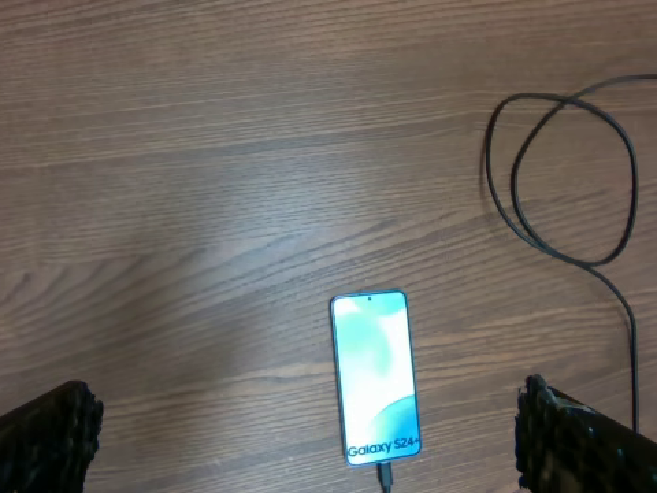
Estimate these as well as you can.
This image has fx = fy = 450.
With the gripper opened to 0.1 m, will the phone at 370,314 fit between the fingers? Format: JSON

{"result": true}

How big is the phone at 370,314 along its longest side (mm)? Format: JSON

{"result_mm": 156}

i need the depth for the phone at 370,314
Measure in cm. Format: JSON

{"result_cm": 42.4}

